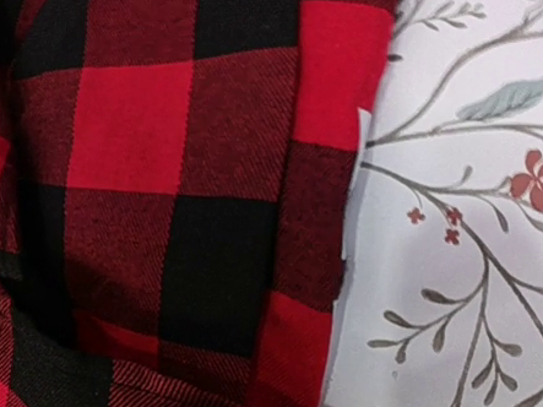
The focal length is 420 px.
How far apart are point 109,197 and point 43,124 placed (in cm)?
4.0

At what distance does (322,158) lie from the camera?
0.318ft

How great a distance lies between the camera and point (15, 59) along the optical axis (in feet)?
0.429

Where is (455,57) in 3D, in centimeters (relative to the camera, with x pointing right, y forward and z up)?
(4.9, 10.0, 4.0)

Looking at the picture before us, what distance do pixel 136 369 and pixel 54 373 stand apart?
0.082ft

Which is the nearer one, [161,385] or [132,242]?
[161,385]

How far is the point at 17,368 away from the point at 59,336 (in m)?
0.017

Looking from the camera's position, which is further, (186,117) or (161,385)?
(186,117)

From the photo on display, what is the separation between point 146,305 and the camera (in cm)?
10.8

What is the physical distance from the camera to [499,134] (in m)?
0.096

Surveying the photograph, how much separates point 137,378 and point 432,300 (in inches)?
2.95

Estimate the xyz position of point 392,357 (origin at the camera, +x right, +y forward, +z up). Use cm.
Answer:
(3.2, 10.0, -3.9)

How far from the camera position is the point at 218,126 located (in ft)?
0.347

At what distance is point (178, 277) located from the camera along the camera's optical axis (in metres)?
0.106

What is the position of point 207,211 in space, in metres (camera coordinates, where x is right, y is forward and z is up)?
(-0.016, 0.105, -0.002)

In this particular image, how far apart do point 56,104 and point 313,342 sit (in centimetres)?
10.6

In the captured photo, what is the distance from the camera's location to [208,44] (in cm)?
10.8

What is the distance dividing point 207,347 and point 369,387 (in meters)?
0.044

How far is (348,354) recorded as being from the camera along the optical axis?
4.09 inches

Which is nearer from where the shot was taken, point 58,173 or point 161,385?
point 161,385

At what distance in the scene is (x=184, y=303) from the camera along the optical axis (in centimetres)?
10.5
